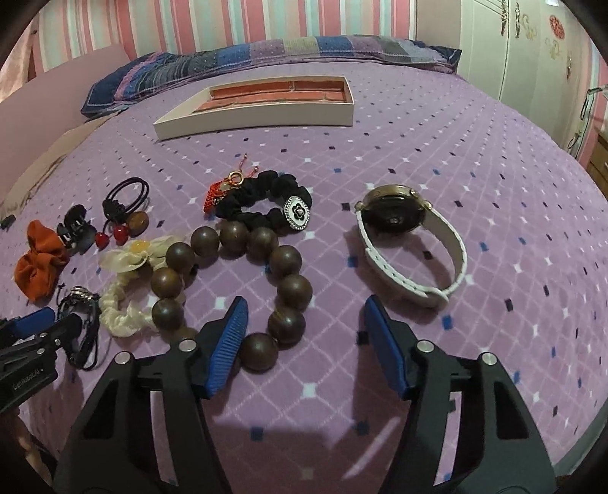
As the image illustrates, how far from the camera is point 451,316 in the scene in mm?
114

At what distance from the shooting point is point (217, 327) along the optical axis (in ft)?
0.285

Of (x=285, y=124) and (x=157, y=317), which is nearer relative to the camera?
(x=157, y=317)

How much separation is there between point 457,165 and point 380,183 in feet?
0.390

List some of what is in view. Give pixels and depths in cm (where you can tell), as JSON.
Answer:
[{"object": "brown wooden bead bracelet", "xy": [285, 262]}, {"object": "red knotted cord", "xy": [217, 192]}, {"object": "white wardrobe", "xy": [532, 46]}, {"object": "cream scrunchie", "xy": [125, 315], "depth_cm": 10.1}, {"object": "white-strapped watch", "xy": [414, 243], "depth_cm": 15.1}, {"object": "flower brooch", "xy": [266, 201], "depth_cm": 18.8}]

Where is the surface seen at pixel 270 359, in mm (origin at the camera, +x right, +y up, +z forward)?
(-16, -56, 102)

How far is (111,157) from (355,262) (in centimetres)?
49.8

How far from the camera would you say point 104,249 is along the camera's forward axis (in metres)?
0.168

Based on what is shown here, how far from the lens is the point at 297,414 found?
3.67 inches

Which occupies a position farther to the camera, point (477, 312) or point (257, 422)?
point (477, 312)

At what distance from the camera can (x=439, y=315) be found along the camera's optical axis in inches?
4.55

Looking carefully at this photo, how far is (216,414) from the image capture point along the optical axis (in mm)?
92

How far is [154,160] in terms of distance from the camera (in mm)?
279

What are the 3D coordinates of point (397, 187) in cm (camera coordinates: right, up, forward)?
(5.7, 3.3, 13.3)

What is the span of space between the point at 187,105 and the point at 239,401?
52.0 centimetres

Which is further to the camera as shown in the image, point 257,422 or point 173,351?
point 257,422

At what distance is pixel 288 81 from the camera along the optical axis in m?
0.447
